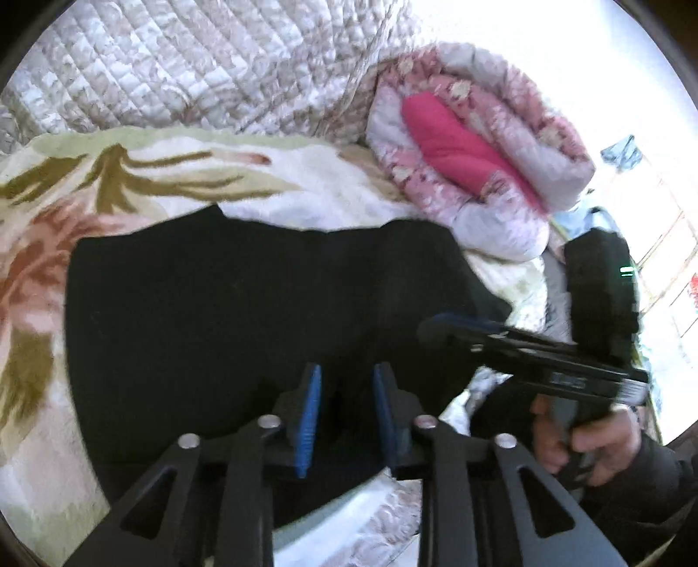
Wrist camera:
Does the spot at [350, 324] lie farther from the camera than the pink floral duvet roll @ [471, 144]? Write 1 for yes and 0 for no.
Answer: 0
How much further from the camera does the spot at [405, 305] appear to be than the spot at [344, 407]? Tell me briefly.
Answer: My estimate is 0.073 m.
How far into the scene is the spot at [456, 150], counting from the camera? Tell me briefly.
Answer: Roughly 0.408 m from the viewpoint.
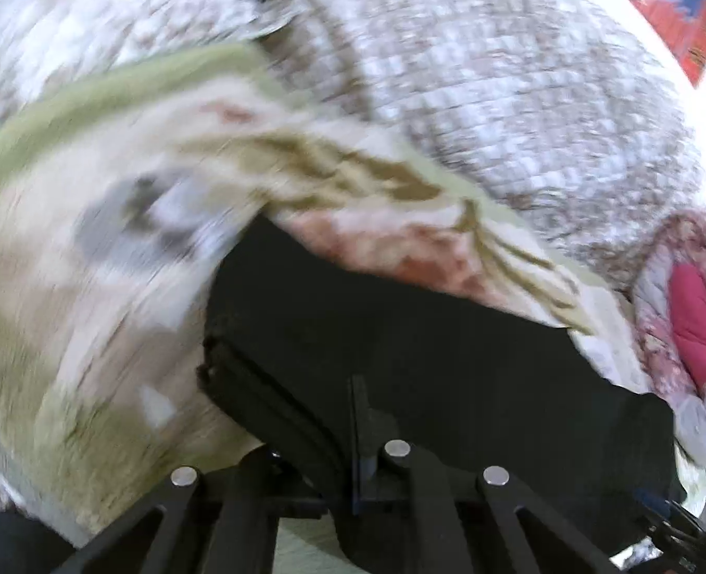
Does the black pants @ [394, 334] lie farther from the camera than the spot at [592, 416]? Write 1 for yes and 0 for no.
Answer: 0
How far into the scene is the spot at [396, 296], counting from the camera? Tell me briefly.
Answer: Roughly 0.215 m from the viewpoint.
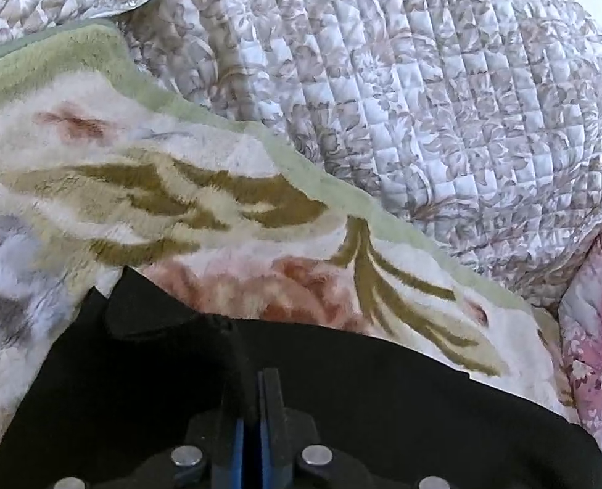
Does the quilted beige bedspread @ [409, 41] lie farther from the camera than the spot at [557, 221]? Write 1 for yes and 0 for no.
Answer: 0
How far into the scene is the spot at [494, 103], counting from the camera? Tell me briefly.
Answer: Roughly 0.467 m from the viewpoint.
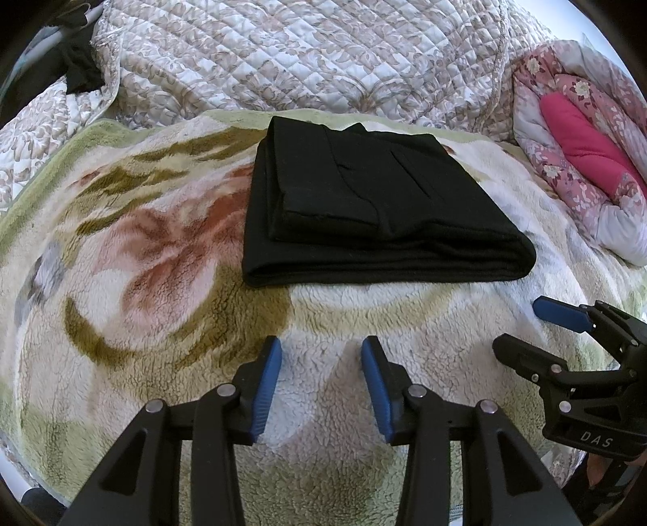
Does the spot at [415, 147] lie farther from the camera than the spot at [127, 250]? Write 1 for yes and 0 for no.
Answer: 1
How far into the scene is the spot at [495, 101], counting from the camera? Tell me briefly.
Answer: Roughly 0.333 m from the viewpoint.
